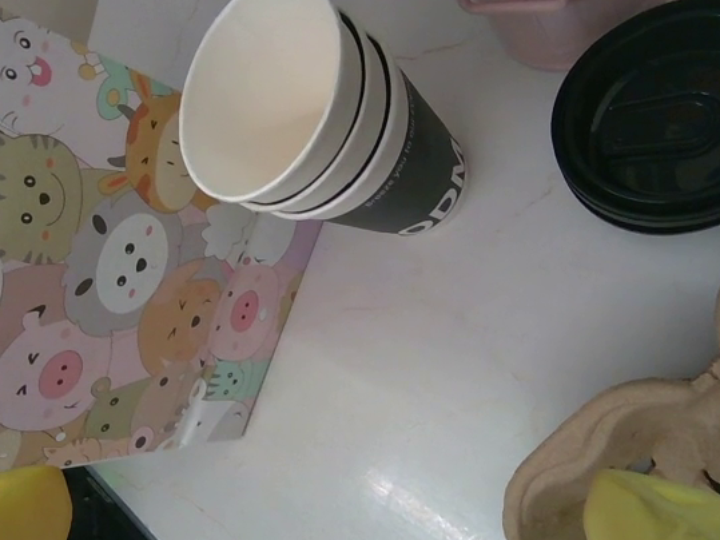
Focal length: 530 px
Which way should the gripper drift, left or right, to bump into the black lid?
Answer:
Right
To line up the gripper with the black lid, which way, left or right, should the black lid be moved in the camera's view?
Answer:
Left
